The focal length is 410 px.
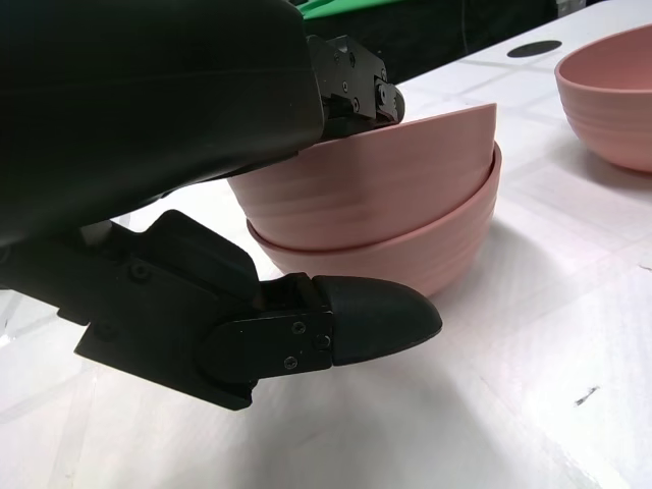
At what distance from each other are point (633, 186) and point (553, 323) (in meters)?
0.11

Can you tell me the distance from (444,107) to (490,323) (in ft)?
0.98

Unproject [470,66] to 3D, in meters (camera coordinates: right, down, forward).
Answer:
(0.172, -0.221, 0.498)

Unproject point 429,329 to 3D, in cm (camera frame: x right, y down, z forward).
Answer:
(2.8, 2.4, 11.6)

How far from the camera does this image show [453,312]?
0.18 meters

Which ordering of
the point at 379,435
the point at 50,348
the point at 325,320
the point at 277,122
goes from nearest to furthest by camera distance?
the point at 277,122 → the point at 325,320 → the point at 379,435 → the point at 50,348

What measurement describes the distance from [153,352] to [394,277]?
89mm

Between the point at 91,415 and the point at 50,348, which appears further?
the point at 50,348

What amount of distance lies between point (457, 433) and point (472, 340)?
4.2 centimetres

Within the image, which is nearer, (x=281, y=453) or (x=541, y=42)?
(x=281, y=453)

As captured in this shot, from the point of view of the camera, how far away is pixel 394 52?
0.81 m

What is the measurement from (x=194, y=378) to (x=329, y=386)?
8.7 cm

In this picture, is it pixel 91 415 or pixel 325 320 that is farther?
pixel 91 415

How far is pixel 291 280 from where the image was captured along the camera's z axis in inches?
4.65

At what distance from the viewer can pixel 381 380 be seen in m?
0.17

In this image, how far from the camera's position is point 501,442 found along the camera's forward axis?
0.13 m

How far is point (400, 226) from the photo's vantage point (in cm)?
13.9

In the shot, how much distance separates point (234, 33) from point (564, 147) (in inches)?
10.68

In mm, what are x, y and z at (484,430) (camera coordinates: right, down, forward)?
(52, 63, 136)

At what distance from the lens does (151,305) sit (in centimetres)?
8.6

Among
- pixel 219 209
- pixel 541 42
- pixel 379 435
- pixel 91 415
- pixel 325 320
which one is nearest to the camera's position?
pixel 325 320

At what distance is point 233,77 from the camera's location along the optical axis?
6.8 centimetres

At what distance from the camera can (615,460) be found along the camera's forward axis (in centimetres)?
11.7
